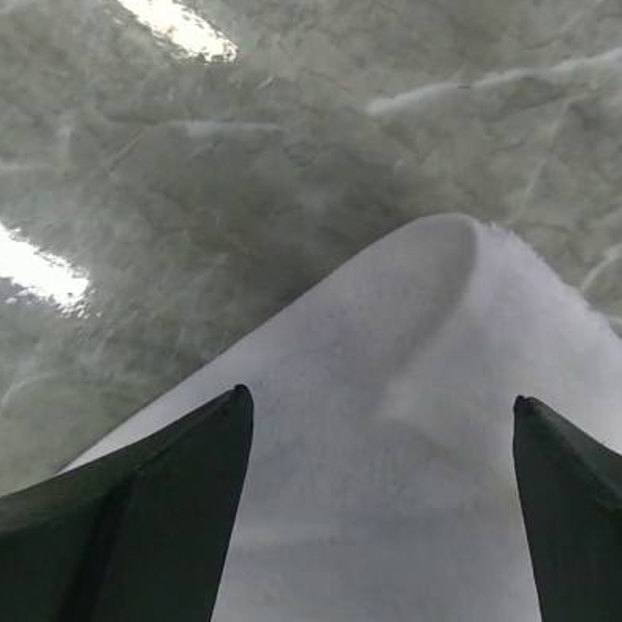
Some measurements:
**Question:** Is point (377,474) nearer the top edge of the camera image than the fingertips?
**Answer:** no

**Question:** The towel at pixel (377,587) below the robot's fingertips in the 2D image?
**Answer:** yes

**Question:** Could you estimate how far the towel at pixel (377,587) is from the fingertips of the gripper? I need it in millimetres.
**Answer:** 70

